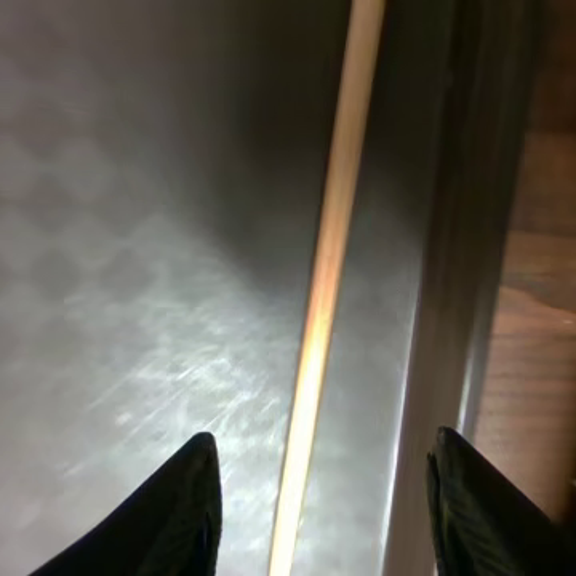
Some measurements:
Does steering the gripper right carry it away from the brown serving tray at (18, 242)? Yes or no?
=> yes
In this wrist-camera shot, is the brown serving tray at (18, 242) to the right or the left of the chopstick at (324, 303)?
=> left
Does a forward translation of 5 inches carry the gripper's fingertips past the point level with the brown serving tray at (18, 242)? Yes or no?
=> yes
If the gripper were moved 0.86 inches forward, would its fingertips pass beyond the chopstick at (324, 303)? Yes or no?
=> no
